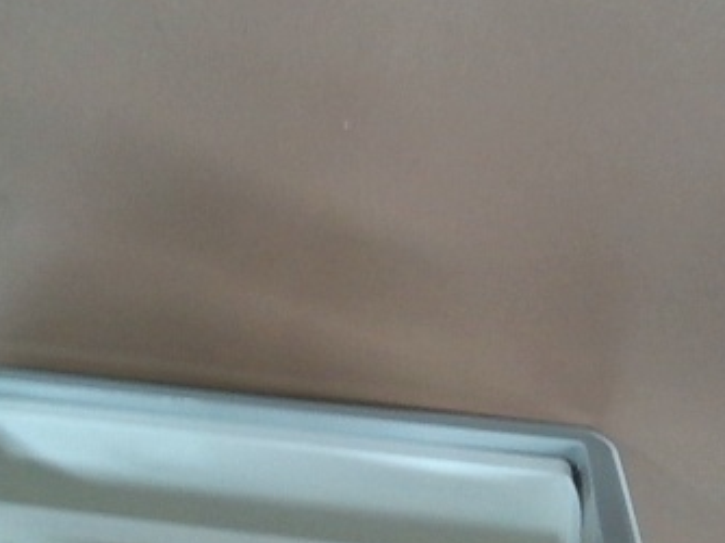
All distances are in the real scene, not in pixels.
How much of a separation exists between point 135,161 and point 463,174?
12.5 cm

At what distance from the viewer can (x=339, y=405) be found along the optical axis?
0.345m

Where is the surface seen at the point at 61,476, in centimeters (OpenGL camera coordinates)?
(-12.5, -8.6, -35.2)

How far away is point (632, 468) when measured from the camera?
13.20 inches

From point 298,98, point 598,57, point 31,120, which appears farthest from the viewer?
point 31,120

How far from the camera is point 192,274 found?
0.339 metres

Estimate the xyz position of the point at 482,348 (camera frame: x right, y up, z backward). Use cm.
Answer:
(4.8, -3.0, -32.8)

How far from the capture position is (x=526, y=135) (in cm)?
29.7

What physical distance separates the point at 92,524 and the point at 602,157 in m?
0.214

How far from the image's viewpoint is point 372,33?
29.4 centimetres

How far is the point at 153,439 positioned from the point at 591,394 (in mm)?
175

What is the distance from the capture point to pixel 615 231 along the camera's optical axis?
11.91 inches

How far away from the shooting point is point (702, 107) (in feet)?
0.927

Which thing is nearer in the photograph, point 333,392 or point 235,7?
point 235,7

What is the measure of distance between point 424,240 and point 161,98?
110 millimetres

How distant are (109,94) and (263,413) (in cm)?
13.5

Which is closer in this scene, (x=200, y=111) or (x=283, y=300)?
(x=200, y=111)

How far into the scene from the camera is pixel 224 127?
0.315m

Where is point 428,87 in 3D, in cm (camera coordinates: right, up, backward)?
(2.4, 6.4, -29.7)

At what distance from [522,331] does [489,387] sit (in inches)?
1.10

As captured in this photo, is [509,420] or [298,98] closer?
[298,98]

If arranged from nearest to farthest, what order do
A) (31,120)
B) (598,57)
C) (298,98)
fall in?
(598,57)
(298,98)
(31,120)

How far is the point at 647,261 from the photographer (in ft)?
0.998
